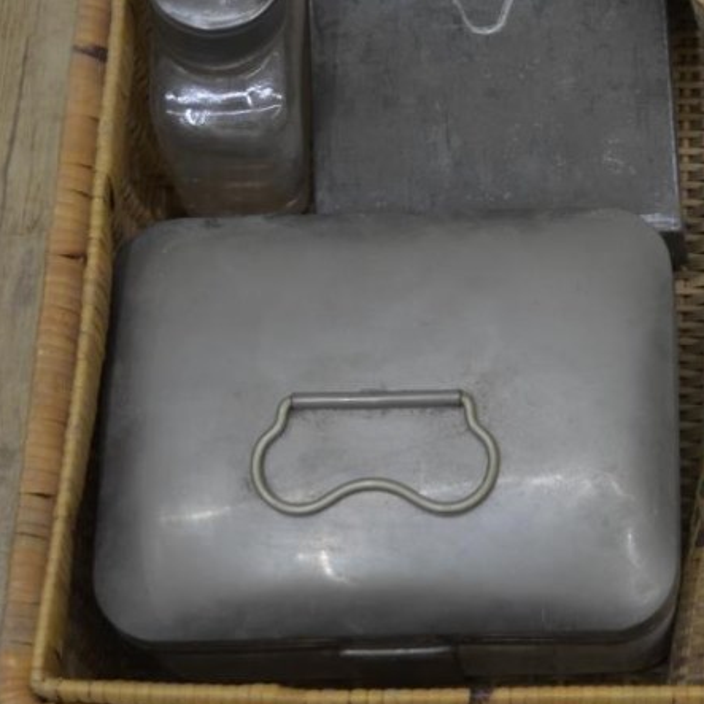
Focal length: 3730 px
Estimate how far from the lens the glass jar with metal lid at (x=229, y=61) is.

approximately 1.33 m

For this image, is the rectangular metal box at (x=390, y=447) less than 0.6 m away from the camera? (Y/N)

N

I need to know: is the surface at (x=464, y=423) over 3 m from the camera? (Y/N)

N

